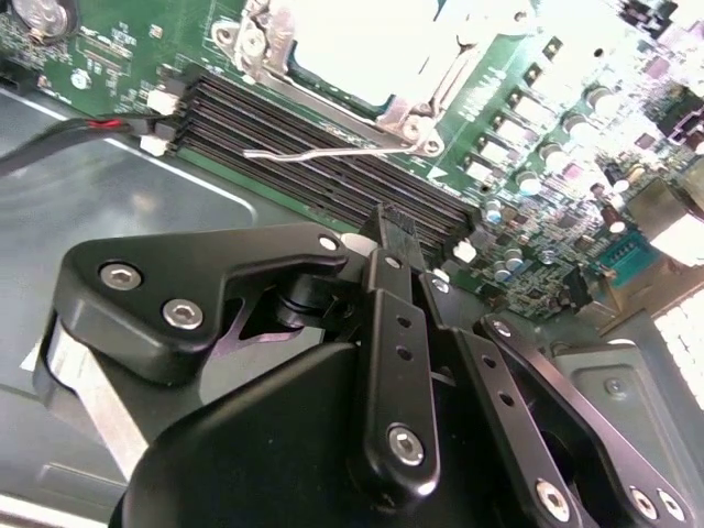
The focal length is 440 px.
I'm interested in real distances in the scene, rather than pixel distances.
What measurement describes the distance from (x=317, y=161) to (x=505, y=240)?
99 mm

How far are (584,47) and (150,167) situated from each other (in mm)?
184

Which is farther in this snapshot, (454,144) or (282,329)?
(454,144)

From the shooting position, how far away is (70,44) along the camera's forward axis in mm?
177

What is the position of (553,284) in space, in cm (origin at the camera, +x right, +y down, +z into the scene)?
(10.7, 1.2, 22.9)

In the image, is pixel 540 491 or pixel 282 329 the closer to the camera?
pixel 540 491

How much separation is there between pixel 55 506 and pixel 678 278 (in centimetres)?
23.0

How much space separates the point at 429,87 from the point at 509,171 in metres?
0.054

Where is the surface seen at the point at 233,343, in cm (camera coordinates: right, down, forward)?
(-2.7, 1.9, 10.0)

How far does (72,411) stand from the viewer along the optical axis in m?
0.079

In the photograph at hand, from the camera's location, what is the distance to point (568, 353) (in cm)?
19.5

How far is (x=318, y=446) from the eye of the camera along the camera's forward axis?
6.5 centimetres

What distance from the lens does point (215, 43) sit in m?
0.170

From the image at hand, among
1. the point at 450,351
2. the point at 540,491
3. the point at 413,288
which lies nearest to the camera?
the point at 540,491

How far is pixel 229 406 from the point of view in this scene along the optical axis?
0.065 m

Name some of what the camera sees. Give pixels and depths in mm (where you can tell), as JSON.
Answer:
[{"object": "cpu cover", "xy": [439, 80], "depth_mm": 162}, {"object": "thin wire lever", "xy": [293, 157]}]

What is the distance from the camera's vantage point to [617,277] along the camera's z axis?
0.689 feet

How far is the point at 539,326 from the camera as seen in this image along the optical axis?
247 mm
